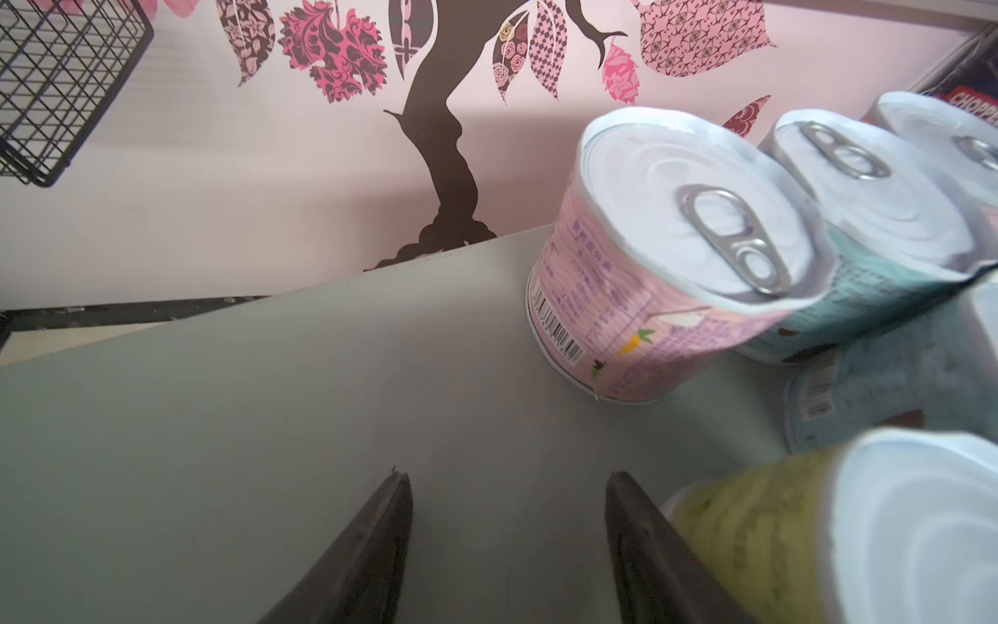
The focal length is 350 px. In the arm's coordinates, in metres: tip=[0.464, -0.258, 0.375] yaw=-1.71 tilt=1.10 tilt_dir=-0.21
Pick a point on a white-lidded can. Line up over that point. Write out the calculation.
White-lidded can: pixel (687, 250)
Going straight down, the gripper lands at: (496, 505)
Gap right in the image ≈ 0.038 m
Gap up in the image ≈ 0.044 m
Image right, in the arm's axes = (cos(yaw), sin(yaw)) = (cos(-1.71), sin(-1.71)) = (-0.139, -0.990)
Image up, in the arm's axes = (-sin(yaw), cos(yaw)) = (0.990, -0.139)
Move = gap right · image right + gap up · image up = 0.038 · (-0.139, -0.990) + 0.044 · (0.990, -0.139) = (0.038, -0.044) m
Goal = tip + move = (0.464, -0.258) + (0.038, -0.044) = (0.502, -0.302) m
Length of the move = √(0.038² + (-0.044)²) = 0.058 m
Lined up to begin with (within 0.02 m)? 0.058 ≥ 0.02, so no
